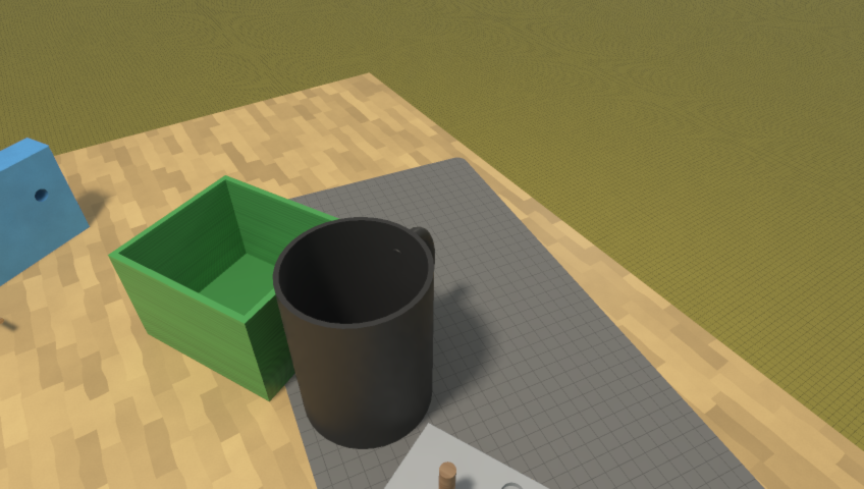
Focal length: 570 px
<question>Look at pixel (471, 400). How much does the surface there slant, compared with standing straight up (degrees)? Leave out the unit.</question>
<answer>90</answer>
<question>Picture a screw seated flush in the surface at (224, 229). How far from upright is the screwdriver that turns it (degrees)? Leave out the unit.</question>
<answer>90</answer>
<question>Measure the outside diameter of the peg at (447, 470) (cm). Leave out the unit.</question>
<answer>1</answer>
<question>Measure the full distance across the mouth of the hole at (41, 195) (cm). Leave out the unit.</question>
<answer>1</answer>
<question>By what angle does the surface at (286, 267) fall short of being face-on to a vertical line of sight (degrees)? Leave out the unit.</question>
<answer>90</answer>
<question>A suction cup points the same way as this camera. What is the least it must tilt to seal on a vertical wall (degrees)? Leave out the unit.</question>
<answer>42</answer>
